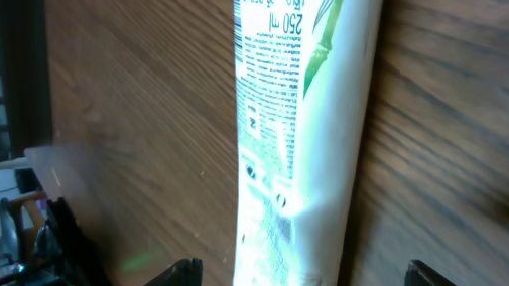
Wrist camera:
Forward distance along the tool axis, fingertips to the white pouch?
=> About 0.036 metres
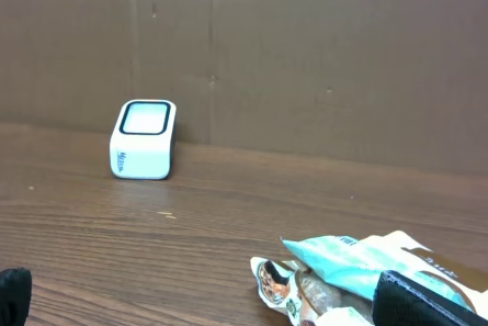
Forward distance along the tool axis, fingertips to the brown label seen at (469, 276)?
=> About 0.192 metres
